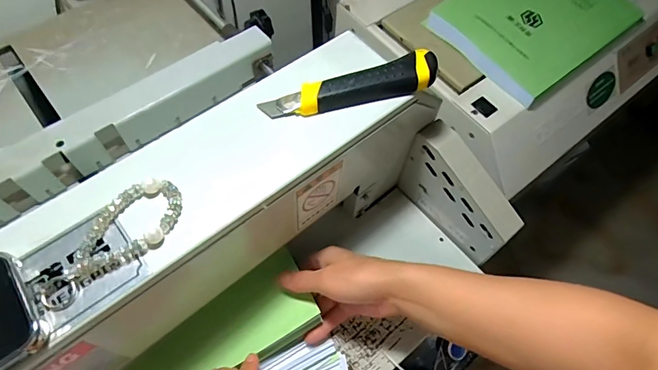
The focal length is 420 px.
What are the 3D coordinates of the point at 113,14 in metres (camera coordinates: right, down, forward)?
(-0.360, -0.284, 0.698)

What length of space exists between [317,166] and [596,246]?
1573 mm

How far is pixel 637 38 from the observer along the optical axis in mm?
740

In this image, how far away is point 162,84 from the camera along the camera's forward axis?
1.868 feet

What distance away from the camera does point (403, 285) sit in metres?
0.37

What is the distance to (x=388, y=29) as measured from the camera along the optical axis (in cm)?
69.8

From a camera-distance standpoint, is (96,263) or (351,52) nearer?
(96,263)

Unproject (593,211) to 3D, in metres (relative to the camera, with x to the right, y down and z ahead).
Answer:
(0.986, 0.098, 1.561)

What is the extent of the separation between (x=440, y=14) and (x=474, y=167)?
0.34m

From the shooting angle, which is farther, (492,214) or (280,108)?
(492,214)

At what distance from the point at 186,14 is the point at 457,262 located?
58.3cm

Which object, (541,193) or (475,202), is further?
(541,193)

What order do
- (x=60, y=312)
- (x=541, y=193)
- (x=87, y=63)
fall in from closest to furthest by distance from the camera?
(x=60, y=312), (x=87, y=63), (x=541, y=193)

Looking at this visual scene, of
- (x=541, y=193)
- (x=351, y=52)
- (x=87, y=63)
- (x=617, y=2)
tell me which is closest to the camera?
(x=351, y=52)

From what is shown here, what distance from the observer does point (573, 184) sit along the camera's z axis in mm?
1595

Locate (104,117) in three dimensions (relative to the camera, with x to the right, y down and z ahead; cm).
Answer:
(-28.6, -8.6, 53.4)

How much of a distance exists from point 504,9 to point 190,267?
2.006ft

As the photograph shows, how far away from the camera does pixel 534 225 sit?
160.0cm

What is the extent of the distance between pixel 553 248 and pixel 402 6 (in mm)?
1243

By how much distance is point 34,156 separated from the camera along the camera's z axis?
48.3cm

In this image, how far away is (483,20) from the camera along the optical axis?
26.52 inches

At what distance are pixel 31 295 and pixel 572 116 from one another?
2.470 ft

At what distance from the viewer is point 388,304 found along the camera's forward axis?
38.5 centimetres
